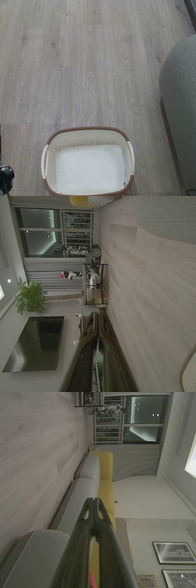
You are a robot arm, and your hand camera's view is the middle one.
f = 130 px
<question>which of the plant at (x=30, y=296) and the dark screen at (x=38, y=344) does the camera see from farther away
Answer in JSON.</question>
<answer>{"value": "plant"}</answer>
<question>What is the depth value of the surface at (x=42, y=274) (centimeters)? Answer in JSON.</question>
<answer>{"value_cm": 395.5}</answer>
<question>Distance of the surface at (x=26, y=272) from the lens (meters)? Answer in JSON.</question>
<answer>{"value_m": 3.928}</answer>
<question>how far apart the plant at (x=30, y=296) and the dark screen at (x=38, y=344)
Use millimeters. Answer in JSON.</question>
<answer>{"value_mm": 1234}</answer>
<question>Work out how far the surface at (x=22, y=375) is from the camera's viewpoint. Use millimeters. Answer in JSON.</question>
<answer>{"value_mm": 1901}</answer>
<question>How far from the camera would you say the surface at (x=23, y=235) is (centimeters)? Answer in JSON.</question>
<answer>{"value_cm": 374.8}</answer>
